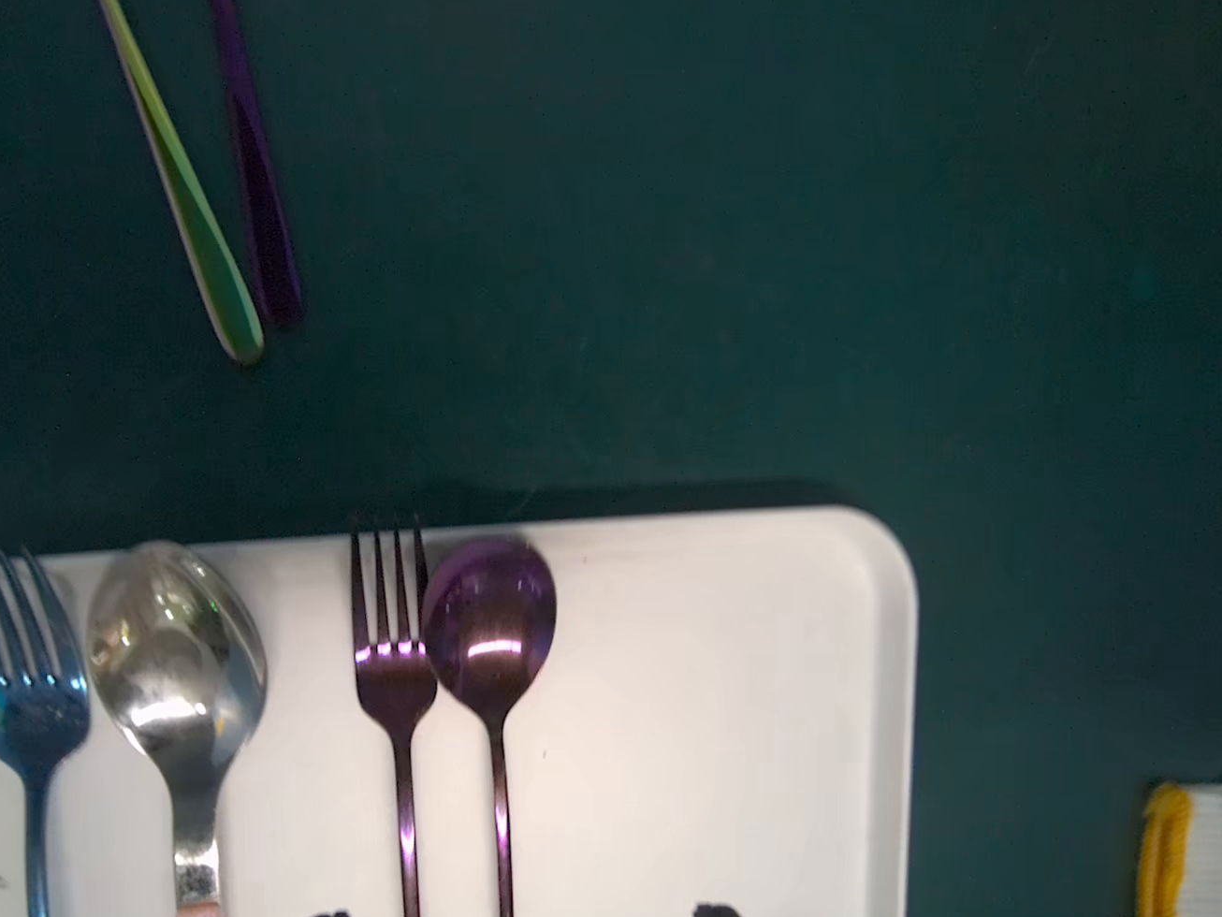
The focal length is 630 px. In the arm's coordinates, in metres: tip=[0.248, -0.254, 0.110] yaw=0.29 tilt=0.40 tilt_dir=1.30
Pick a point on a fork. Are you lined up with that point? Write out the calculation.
Fork: pixel (33, 681)
Going straight down, the gripper lands at: (460, 675)
Gap right in the image: about -0.111 m
Gap up in the image: about 0.004 m
Image right, in the arm's axes = (cos(yaw), sin(yaw)) = (cos(0.29), sin(0.29)) = (0.958, 0.286)
Image up, in the arm's axes = (-sin(yaw), cos(yaw)) = (-0.286, 0.958)
Move = gap right * image right + gap up * image up = -0.111 * (0.958, 0.286) + 0.004 * (-0.286, 0.958) = (-0.107, -0.028) m
New position = tip + move = (0.248, -0.254) + (-0.107, -0.028) = (0.141, -0.282) m
Distance to move = sqrt((-0.107)^2 + (-0.028)^2) = 0.111 m
Lined up (within 0.02 m)? 0.111 >= 0.02, so no
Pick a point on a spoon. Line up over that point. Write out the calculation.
Spoon: pixel (176, 658)
Going straight down, the gripper lands at: (460, 675)
Gap right in the image: about -0.073 m
Gap up in the image: about 0.010 m
Image right, in the arm's axes = (cos(yaw), sin(yaw)) = (cos(0.29), sin(0.29)) = (0.958, 0.286)
Image up, in the arm's axes = (-sin(yaw), cos(yaw)) = (-0.286, 0.958)
Move = gap right * image right + gap up * image up = -0.073 * (0.958, 0.286) + 0.010 * (-0.286, 0.958) = (-0.073, -0.011) m
New position = tip + move = (0.248, -0.254) + (-0.073, -0.011) = (0.175, -0.265) m
Distance to move = sqrt((-0.073)^2 + (-0.011)^2) = 0.074 m
Lined up before the move (within 0.02 m)? 0.074 >= 0.02, so no
